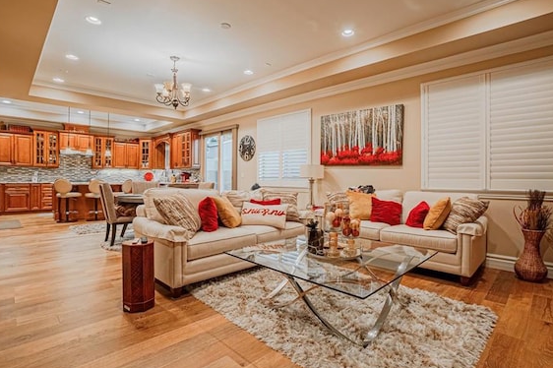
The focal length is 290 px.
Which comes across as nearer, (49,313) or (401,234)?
(49,313)

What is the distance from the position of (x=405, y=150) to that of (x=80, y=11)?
14.8 ft

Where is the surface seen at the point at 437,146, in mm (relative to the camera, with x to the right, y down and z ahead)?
(2243, -528, 3988)

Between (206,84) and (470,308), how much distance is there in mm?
5707

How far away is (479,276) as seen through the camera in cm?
323

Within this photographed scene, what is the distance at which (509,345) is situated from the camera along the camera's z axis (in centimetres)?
189

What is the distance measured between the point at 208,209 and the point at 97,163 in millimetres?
8540

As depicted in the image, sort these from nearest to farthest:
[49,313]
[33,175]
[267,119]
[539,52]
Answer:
1. [49,313]
2. [539,52]
3. [267,119]
4. [33,175]

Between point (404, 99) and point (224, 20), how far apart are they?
2.75 meters

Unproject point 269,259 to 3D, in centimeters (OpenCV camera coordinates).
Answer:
(-5, 60, 235)

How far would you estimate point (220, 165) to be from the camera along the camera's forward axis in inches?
314

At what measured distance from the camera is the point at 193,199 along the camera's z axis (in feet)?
11.5

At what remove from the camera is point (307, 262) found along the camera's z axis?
2.28 meters

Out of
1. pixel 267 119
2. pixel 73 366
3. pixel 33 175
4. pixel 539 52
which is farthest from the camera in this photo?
pixel 33 175

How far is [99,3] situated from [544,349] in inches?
196

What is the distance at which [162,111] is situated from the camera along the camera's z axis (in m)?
7.83

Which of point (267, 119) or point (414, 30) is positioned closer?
point (414, 30)

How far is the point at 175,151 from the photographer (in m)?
9.01

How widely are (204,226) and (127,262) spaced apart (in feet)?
3.08

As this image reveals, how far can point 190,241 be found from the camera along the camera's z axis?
2808mm

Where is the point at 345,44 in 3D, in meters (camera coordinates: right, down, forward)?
(0.99, -1.98, 4.12)

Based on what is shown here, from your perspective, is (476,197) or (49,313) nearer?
(49,313)

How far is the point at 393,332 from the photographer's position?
2.04 metres
